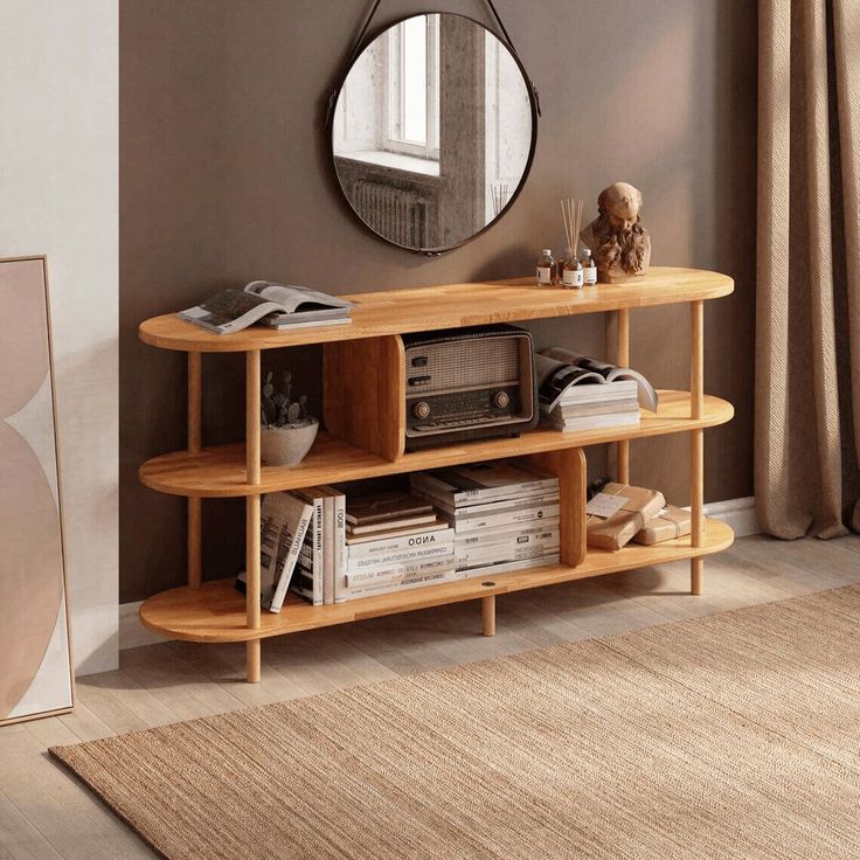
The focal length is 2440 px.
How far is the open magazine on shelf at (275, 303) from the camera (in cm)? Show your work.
Edge pixels: (178, 317), (347, 301)
Physical size ≈ 35.6 cm
Apparent size = √((347 - 178)² + (317 - 301)²) = 170 px
Distance from the camera = focal length · physical size / apparent size = 2440 · 35.6 / 170 = 511.0 cm
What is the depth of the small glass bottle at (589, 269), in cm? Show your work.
Edge pixels: (586, 247), (591, 286)
Physical size ≈ 9.2 cm
Apparent size = √((591 - 586)² + (286 - 247)²) = 39 px
Distance from the camera = focal length · physical size / apparent size = 2440 · 9.2 / 39 = 575.6 cm
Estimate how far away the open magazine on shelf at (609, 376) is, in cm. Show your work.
Edge pixels: (542, 349), (657, 408)
Physical size ≈ 31.1 cm
Apparent size = √((657 - 542)² + (408 - 349)²) = 129 px
Distance from the camera = focal length · physical size / apparent size = 2440 · 31.1 / 129 = 588.2 cm
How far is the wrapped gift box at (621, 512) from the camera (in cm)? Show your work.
Edge pixels: (589, 547), (652, 490)
Physical size ≈ 21.3 cm
Apparent size = √((652 - 589)² + (547 - 490)²) = 85 px
Distance from the camera = focal length · physical size / apparent size = 2440 · 21.3 / 85 = 611.4 cm
